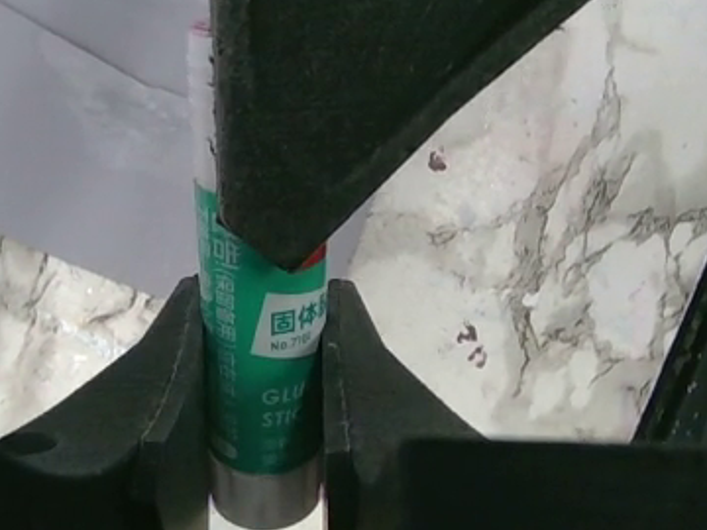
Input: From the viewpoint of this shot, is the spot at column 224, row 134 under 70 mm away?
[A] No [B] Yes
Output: [A]
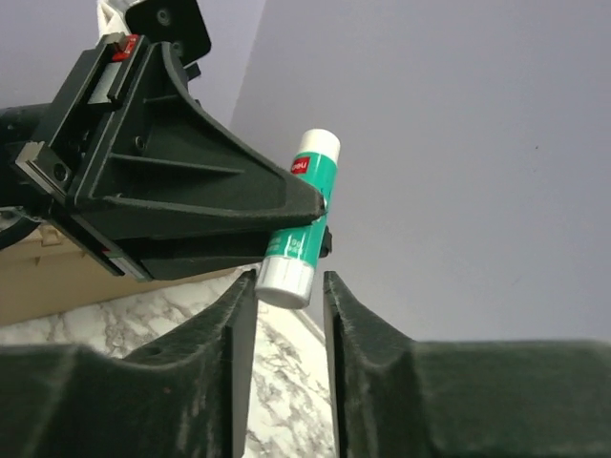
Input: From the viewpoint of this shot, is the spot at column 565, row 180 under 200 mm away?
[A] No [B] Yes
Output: [A]
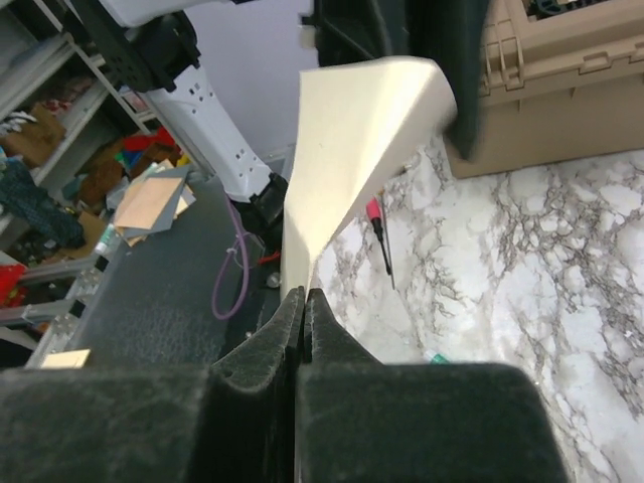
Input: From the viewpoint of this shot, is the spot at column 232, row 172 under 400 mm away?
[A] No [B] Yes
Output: [A]
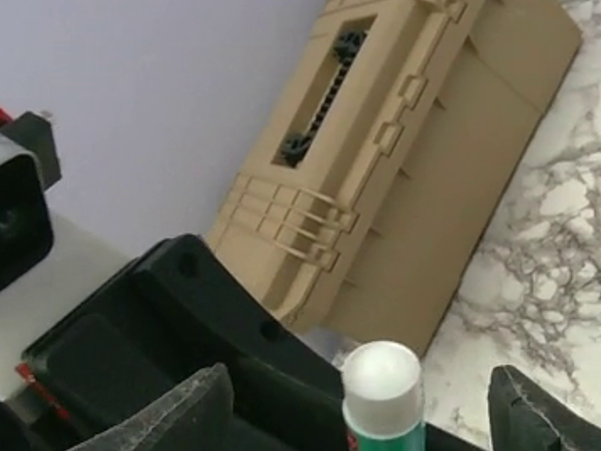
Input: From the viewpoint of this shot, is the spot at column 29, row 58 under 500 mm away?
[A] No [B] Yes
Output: [A]
